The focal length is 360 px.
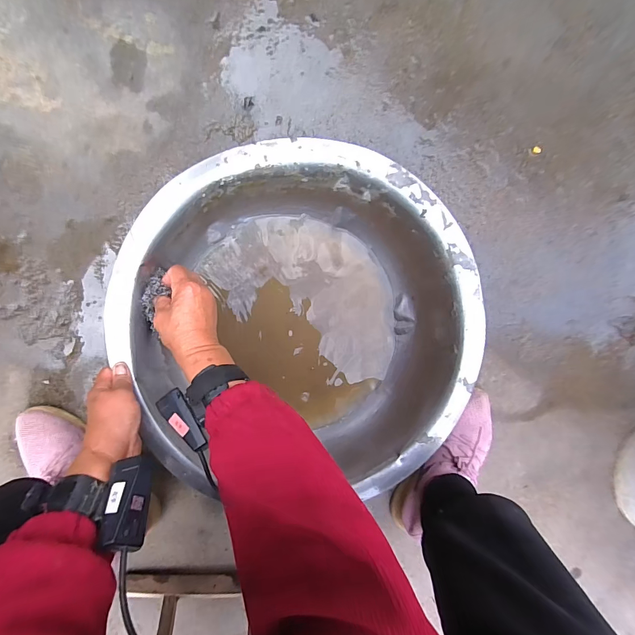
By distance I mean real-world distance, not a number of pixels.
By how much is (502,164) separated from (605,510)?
2.018 feet

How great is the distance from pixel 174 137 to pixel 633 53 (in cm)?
69.7

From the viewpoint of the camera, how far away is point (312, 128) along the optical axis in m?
0.532

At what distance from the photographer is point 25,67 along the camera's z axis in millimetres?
467

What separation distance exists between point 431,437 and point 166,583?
18.60 inches

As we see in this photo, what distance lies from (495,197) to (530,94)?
6.25 inches

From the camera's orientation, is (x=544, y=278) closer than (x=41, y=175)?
No

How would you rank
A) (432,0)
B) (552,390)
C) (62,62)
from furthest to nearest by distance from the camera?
(552,390) → (432,0) → (62,62)

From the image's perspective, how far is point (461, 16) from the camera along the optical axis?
21.59 inches

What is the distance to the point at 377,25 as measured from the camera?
0.539m

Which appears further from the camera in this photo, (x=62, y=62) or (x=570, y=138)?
(x=570, y=138)

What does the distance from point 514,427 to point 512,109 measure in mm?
502

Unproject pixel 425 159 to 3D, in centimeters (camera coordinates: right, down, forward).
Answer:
(15.8, -23.6, 55.9)

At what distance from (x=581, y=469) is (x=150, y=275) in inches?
29.82

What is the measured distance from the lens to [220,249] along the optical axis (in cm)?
50.9

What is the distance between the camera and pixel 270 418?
0.310 metres

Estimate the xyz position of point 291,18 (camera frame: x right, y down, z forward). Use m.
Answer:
(-0.039, -0.421, 0.518)

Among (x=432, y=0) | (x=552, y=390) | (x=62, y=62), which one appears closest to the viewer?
(x=62, y=62)

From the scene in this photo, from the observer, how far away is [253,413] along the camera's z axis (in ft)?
1.036

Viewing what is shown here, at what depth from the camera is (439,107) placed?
55.6 centimetres

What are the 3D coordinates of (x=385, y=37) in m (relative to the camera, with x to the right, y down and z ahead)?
(0.095, -0.405, 0.542)

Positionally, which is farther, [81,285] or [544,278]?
[544,278]

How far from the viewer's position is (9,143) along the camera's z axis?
0.474 metres
